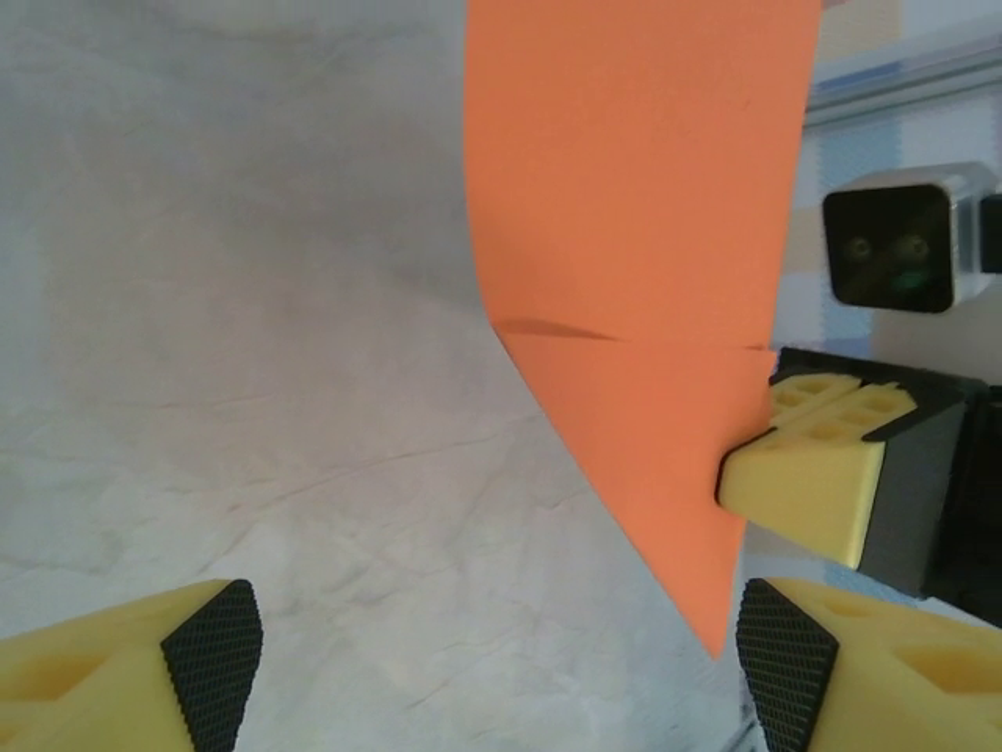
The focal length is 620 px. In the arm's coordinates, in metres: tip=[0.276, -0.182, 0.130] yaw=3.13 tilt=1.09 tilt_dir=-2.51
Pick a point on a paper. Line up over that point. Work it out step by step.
Paper: at (627, 235)
Going straight down, the gripper lands at: (118, 546)
Error right in the image ≈ 0.044 m
Error up in the image ≈ 0.070 m
Image right, in the arm's axes = (cos(yaw), sin(yaw)) = (cos(3.13), sin(3.13)) = (-1.000, 0.012)
Image up, in the arm's axes = (-sin(yaw), cos(yaw)) = (-0.012, -1.000)
Move = error right × image right + error up × image up = 0.044 × (-1.000, 0.012) + 0.070 × (-0.012, -1.000) = (-0.045, -0.069) m
New position = tip + move = (0.276, -0.182) + (-0.045, -0.069) = (0.231, -0.251) m
Length of the move = √((-0.045)² + (-0.069)²) = 0.082 m
Already lined up (within 0.02 m)? 0.082 ≥ 0.02, so no
